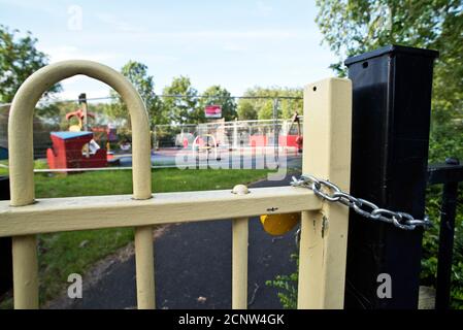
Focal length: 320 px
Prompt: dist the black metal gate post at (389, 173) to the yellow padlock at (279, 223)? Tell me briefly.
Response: Approximately 0.183 metres.

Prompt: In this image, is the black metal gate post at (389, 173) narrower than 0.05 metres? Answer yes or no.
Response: no

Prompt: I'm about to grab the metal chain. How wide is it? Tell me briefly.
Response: 0.021 metres or so.

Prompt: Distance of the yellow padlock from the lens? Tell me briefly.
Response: 0.526 metres.

